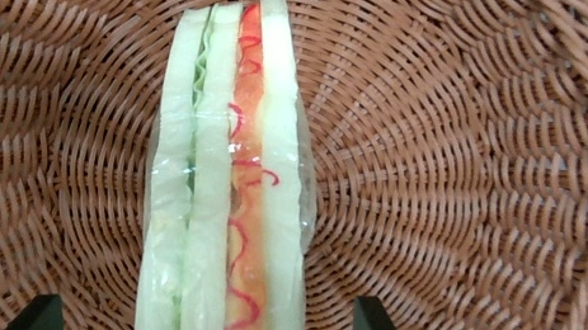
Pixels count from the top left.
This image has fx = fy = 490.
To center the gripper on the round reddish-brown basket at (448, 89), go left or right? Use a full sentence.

In this image, the round reddish-brown basket at (448, 89) sits on the gripper's right.

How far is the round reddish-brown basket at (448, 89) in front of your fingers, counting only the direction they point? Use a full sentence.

Ignoring sideways offset, the round reddish-brown basket at (448, 89) is ahead of the fingertips along the gripper's axis by 0.079 m.

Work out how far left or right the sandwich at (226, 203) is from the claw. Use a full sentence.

Centering the tool tip on the sandwich at (226, 203) calls for a sideways translation of 0.005 m right.

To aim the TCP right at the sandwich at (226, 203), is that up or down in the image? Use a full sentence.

For the fingers to point right at the sandwich at (226, 203), the wrist-cam view says move up.

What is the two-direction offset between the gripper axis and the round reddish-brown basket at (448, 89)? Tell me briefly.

Move the gripper 0.107 m right and 0.067 m up.

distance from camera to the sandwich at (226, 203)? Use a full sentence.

The sandwich at (226, 203) has a depth from the camera of 0.156 m.

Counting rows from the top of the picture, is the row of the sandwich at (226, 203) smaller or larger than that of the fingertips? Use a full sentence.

The row number is smaller for the sandwich at (226, 203).

